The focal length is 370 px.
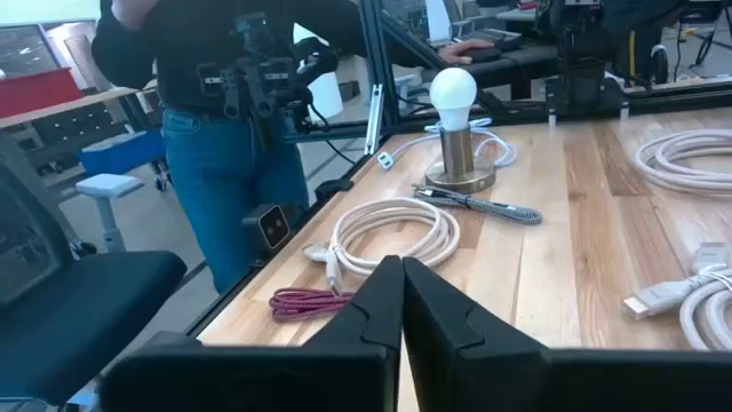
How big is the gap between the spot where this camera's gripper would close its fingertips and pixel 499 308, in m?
0.215

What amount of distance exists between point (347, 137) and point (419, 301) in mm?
732

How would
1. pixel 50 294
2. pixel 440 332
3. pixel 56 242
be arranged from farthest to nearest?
pixel 56 242, pixel 50 294, pixel 440 332

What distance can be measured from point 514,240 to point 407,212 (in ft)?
0.419

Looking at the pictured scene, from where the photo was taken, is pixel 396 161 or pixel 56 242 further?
pixel 56 242

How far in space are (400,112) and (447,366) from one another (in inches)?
30.10

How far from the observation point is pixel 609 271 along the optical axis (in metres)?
0.301

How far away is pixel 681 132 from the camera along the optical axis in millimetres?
489

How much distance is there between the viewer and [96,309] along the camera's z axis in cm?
76.0

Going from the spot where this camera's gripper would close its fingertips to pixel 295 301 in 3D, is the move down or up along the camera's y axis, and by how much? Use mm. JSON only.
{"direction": "down", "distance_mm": 67}

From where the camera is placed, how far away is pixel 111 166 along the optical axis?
239.8 centimetres

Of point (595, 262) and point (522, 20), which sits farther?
point (522, 20)

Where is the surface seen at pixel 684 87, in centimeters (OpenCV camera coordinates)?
(52.0, -19.6, 60.2)

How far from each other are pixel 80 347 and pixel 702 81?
3.903 feet

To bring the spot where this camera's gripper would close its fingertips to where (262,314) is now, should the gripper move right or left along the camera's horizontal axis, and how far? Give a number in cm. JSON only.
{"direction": "left", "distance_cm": 10.8}

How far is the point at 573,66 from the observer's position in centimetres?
60.6

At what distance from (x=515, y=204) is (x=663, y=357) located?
412 mm

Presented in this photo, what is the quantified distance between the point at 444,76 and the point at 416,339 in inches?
16.91

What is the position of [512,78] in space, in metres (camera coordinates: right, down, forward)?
(0.366, -0.323, 0.925)

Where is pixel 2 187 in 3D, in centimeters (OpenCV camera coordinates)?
(-84.4, -4.7, 85.3)

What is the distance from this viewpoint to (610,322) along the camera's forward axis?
26.0cm

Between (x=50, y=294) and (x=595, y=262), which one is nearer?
(x=595, y=262)

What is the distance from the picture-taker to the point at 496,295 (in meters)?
0.304

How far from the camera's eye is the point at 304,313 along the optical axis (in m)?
0.331

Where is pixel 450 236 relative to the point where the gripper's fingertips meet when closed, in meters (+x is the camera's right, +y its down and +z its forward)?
(0.077, 0.012, 0.283)

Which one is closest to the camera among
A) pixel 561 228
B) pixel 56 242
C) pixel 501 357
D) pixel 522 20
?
pixel 501 357

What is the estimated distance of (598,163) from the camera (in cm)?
46.2
